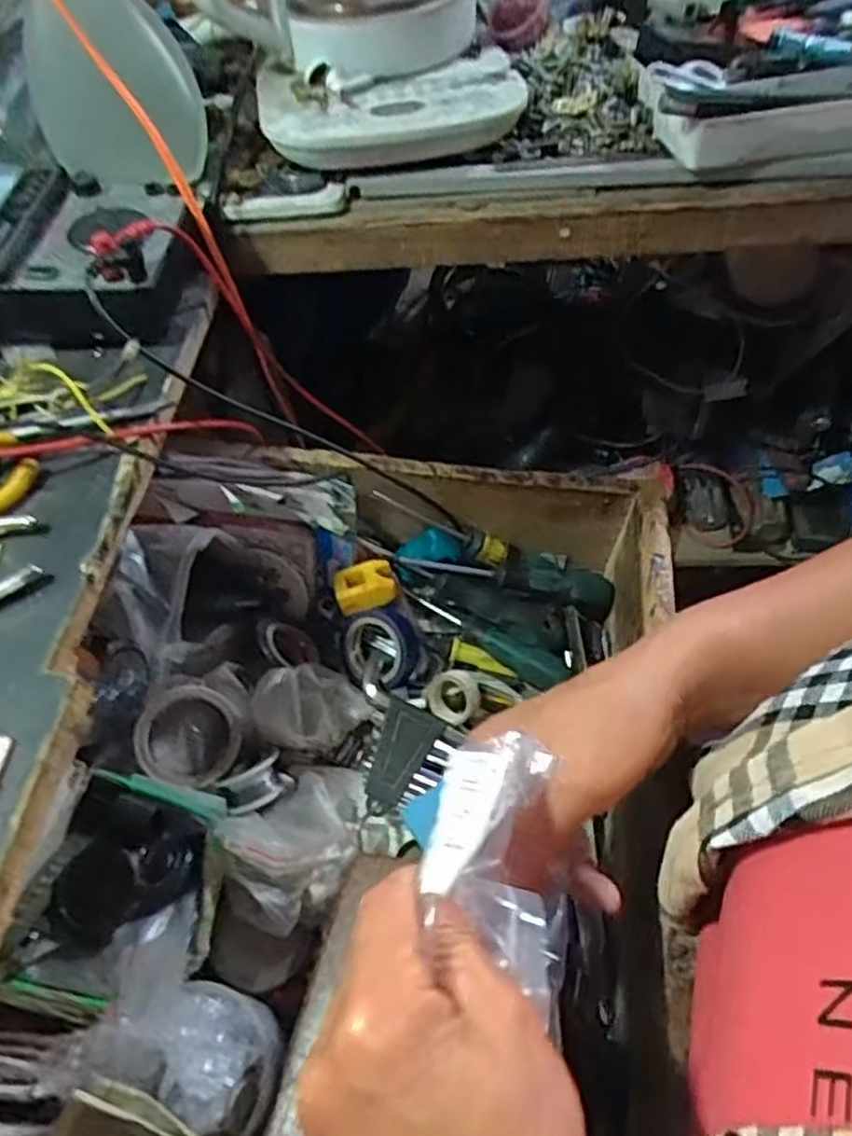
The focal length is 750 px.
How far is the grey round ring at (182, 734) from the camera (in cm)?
44.8
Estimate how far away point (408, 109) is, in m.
0.454
